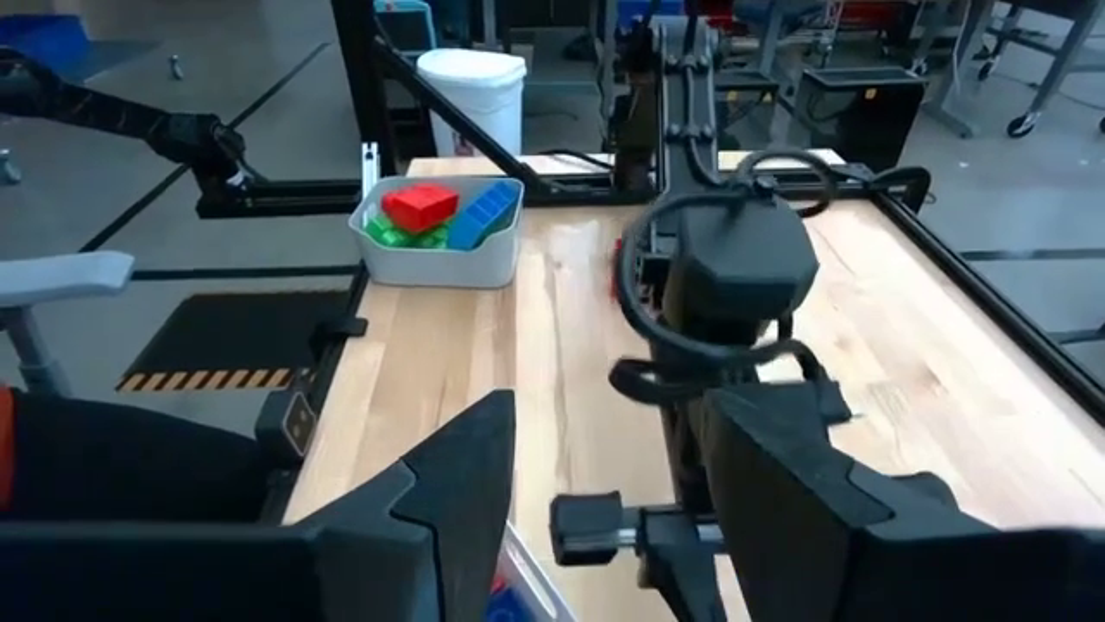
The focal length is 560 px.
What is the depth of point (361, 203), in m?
0.670
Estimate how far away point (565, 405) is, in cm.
53.1
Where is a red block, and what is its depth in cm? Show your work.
Location: (420, 206)
Endpoints: (390, 217), (457, 195)
Apparent size = √((457 − 390)² + (217 − 195)²) = 71 px
Real size ≈ 8.5 cm
Distance = focal length × real size ÷ apparent size = 560 × 8.5 ÷ 71 = 67.0 cm
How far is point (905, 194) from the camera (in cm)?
82.6
